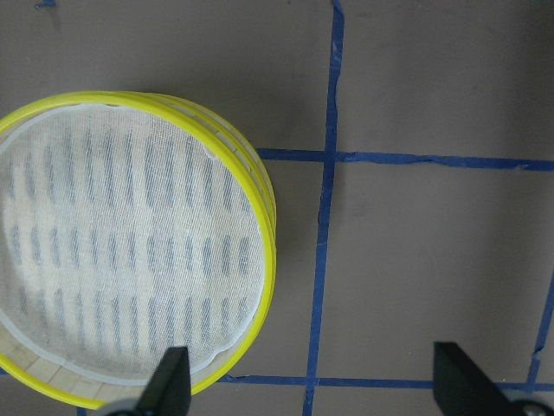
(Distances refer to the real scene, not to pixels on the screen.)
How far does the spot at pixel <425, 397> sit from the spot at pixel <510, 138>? 27.9 centimeters
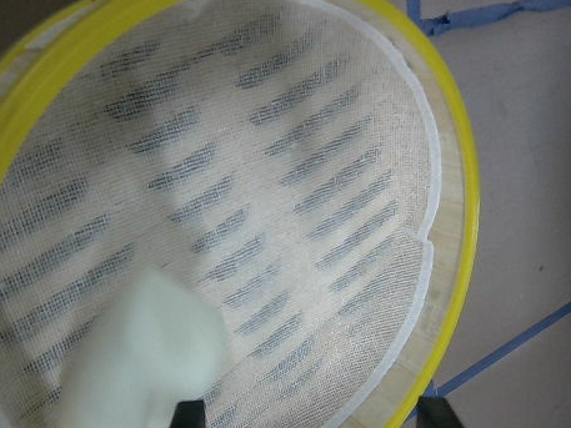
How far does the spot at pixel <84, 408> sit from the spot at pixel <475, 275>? 26.4 centimeters
